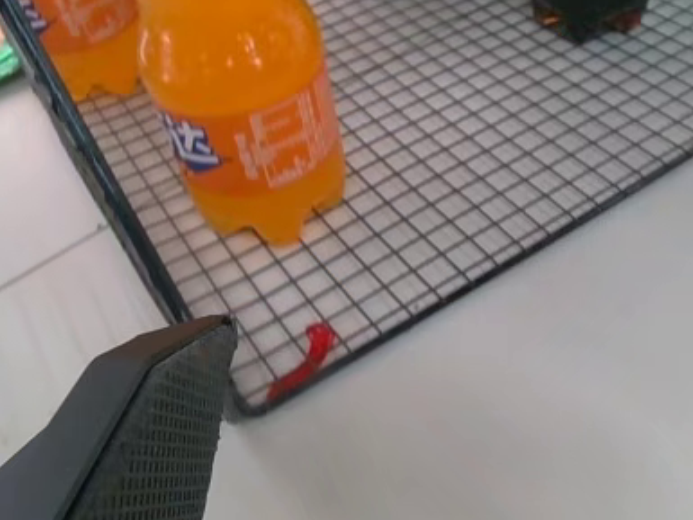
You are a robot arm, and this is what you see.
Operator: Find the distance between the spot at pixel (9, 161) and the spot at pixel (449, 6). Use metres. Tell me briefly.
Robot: It's about 0.234 m.
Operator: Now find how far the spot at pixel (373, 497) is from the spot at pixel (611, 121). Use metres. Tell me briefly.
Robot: roughly 0.193 m
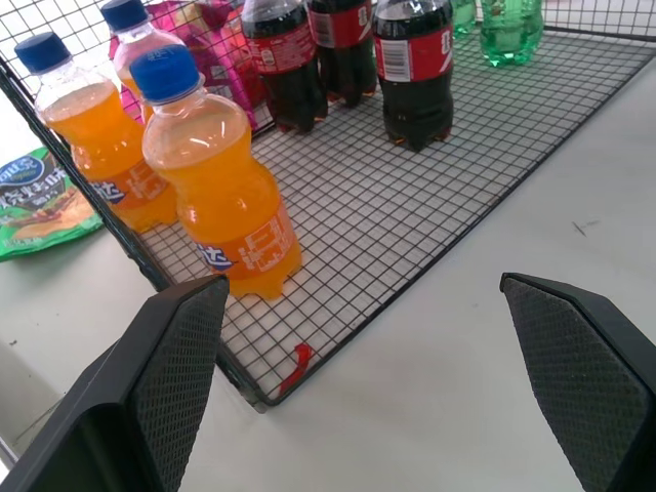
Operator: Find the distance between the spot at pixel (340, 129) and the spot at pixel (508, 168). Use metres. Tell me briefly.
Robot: It's about 0.169 m.
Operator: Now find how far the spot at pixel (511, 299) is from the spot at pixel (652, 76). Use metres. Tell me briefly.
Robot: roughly 0.387 m
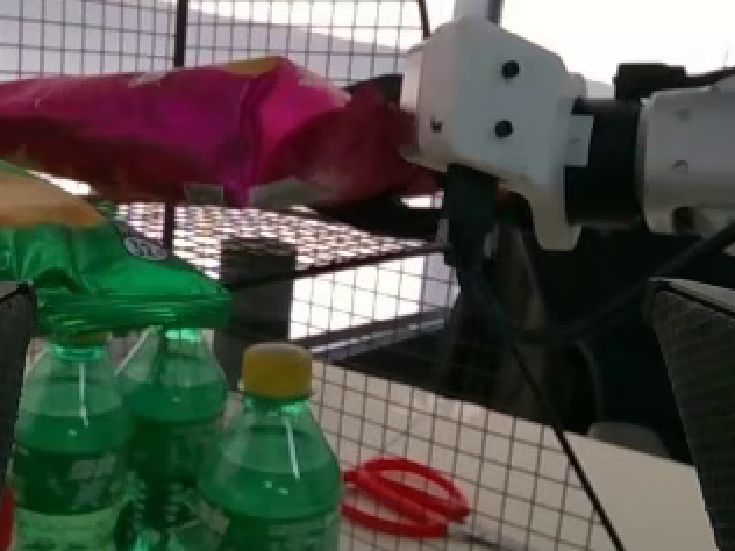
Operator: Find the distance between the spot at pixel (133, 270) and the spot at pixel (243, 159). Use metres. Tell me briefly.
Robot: It's about 0.108 m.
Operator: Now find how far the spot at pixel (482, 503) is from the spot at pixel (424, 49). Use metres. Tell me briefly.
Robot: roughly 0.417 m
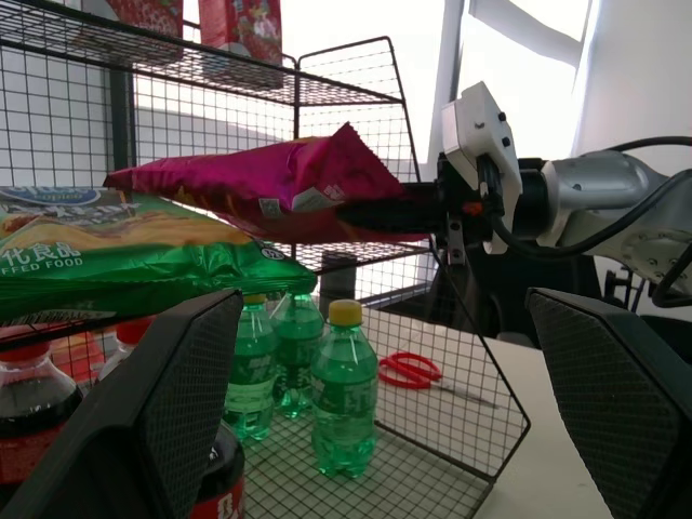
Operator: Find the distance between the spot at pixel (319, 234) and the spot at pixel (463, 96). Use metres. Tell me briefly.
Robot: It's about 0.130 m.
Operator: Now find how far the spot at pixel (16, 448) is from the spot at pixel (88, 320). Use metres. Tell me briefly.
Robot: roughly 0.159 m
